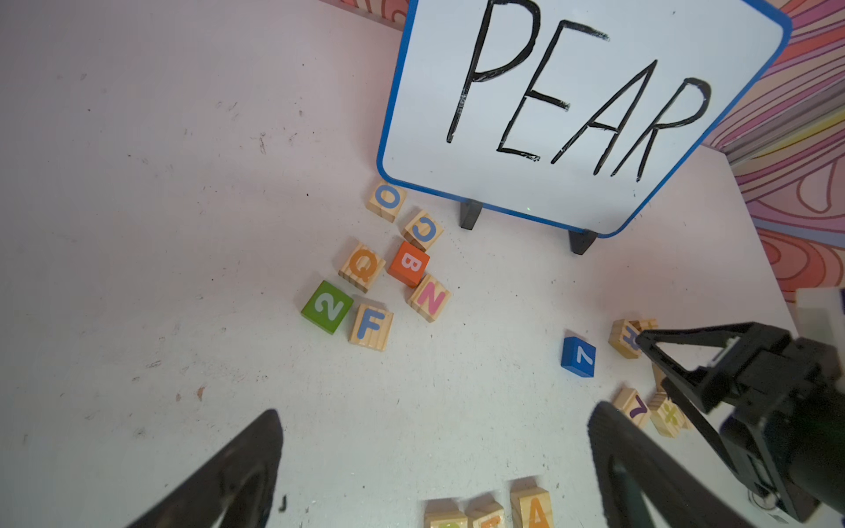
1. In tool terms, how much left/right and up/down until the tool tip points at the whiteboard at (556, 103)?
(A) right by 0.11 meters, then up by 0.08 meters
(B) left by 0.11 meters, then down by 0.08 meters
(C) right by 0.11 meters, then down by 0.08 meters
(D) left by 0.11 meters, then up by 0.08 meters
(A) right by 0.11 meters, then up by 0.08 meters
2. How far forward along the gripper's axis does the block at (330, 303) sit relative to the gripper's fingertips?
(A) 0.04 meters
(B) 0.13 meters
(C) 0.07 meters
(B) 0.13 meters
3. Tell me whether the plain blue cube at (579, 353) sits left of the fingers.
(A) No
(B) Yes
(A) No
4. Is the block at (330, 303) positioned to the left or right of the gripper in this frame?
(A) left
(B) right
(A) left
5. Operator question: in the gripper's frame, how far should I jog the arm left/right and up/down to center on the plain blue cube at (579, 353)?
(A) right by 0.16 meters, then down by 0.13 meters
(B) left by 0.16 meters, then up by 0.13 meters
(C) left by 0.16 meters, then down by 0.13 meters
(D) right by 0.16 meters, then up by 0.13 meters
(A) right by 0.16 meters, then down by 0.13 meters
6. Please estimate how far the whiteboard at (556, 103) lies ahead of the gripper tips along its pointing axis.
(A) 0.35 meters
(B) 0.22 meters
(B) 0.22 meters
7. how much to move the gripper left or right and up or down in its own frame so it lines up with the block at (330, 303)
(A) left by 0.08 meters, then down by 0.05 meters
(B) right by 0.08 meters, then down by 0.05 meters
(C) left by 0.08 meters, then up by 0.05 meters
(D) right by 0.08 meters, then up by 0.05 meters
(A) left by 0.08 meters, then down by 0.05 meters
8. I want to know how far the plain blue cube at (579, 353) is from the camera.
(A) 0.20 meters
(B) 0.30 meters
(B) 0.30 meters
